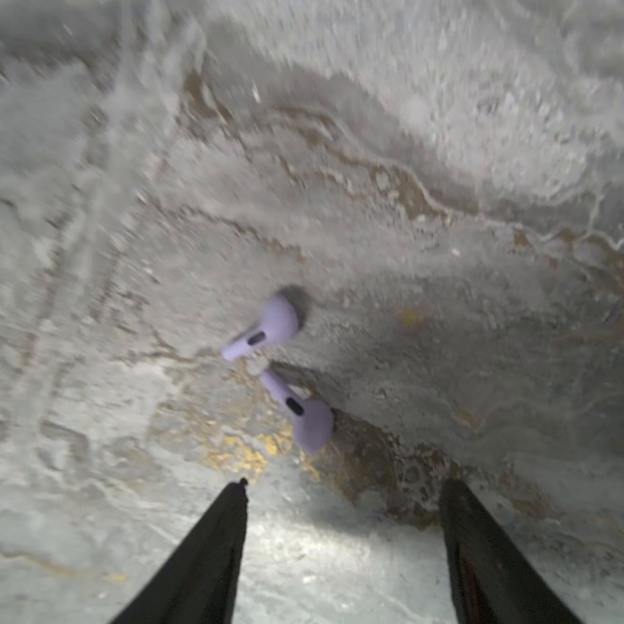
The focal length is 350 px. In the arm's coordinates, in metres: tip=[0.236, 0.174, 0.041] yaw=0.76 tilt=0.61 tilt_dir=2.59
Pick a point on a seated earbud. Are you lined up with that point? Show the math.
Seated earbud: at (312, 417)
Going straight down, the gripper lands at: (356, 462)
Offset right in the image ≈ -0.015 m
Offset up in the image ≈ 0.016 m
Image right, in the arm's axes = (cos(yaw), sin(yaw)) = (cos(0.76), sin(0.76)) = (0.725, 0.689)
Image up, in the arm's axes = (-sin(yaw), cos(yaw)) = (-0.689, 0.725)
Move = offset right × image right + offset up × image up = -0.015 × (0.725, 0.689) + 0.016 × (-0.689, 0.725) = (-0.022, 0.001) m
Goal = tip + move = (0.236, 0.174) + (-0.022, 0.001) = (0.214, 0.175) m
Length of the move = √((-0.022)² + 0.001²) = 0.022 m
Lined up (within 0.02 m)? 0.022 ≥ 0.02, so no
